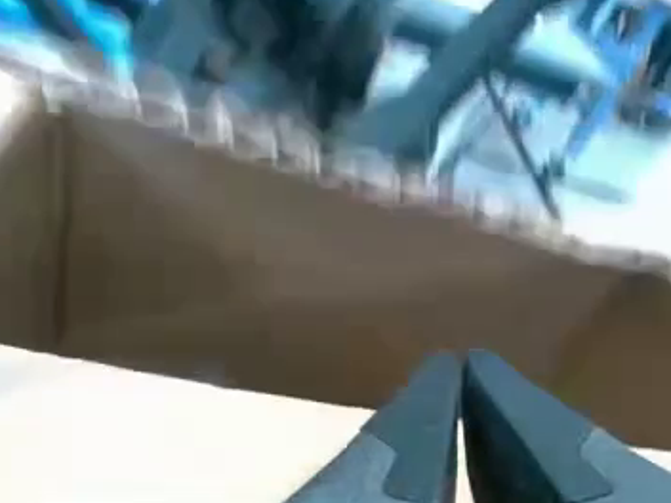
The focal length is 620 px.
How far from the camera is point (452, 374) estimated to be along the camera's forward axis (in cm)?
9.0

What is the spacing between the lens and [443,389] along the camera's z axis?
0.274ft

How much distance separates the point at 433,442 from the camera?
0.07 meters

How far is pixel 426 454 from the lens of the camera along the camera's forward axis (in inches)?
2.56

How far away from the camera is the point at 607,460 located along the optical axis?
0.205 feet

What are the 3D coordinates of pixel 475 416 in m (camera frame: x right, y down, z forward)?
(0.020, 0.024, 0.086)

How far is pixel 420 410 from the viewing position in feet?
0.25

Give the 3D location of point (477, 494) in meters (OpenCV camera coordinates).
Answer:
(0.021, 0.035, 0.087)

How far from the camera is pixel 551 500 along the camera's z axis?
0.06m

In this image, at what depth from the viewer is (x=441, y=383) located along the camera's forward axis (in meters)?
0.09

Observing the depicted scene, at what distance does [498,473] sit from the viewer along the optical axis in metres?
0.08

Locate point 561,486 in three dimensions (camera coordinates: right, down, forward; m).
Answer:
(0.022, 0.023, 0.058)
